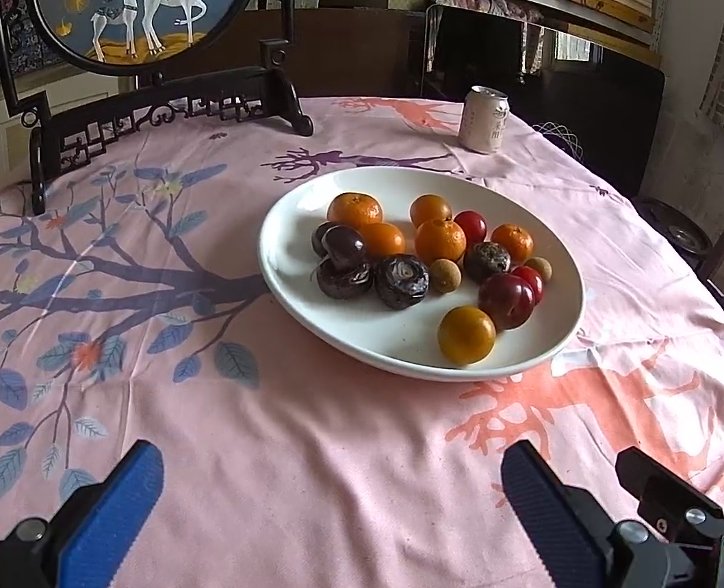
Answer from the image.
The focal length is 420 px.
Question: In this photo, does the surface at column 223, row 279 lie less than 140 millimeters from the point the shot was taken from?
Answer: nope

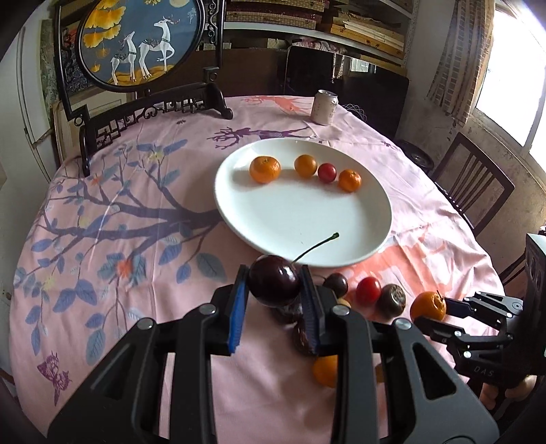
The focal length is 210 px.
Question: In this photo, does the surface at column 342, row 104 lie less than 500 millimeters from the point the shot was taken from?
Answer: nope

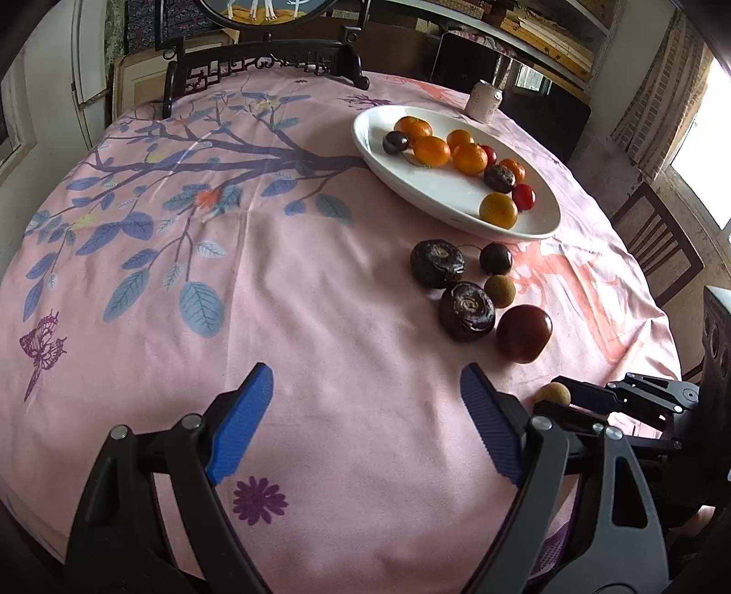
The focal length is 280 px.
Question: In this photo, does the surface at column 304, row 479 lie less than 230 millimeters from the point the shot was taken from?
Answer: yep

